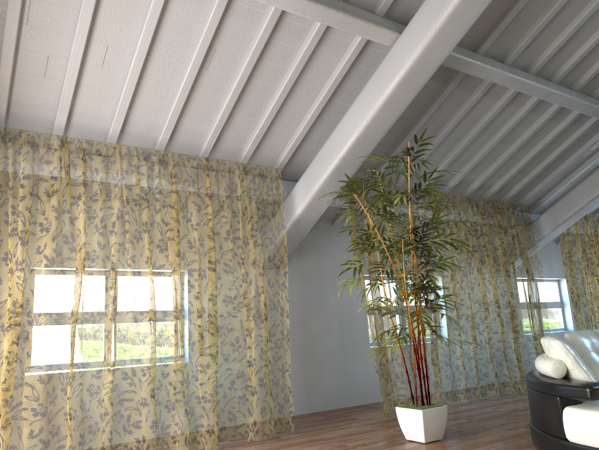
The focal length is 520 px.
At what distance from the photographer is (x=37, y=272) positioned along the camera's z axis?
11.0m

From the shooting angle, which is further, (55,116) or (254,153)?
(254,153)

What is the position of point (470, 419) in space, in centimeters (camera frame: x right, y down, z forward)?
(165, 188, 501)

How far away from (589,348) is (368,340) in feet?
9.16

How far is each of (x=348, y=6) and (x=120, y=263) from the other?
27.7ft

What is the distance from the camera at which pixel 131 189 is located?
11310 millimetres

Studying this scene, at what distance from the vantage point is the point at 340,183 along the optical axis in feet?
16.7

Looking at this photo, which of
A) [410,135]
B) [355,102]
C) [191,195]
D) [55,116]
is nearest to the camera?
[55,116]

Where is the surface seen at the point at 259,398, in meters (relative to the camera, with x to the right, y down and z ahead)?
(-0.73, 3.15, 9.41)

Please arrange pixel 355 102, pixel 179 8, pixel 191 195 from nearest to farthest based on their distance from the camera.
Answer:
pixel 179 8
pixel 355 102
pixel 191 195

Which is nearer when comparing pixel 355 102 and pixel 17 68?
pixel 17 68

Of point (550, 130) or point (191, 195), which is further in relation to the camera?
point (191, 195)

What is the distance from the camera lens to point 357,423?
5.12m

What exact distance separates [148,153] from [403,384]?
708 cm

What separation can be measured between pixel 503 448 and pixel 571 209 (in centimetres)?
466

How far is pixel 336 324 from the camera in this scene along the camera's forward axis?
6407 mm

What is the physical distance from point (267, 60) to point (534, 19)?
2.61m

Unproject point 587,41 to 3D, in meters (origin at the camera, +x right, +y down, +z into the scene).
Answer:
(2.98, -1.90, 5.37)

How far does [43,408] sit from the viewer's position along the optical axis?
10299 mm

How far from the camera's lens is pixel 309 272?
6344 millimetres

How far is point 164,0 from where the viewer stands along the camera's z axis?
3.63 m

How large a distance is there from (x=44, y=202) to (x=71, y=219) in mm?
1461

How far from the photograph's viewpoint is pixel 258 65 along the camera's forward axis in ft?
14.4
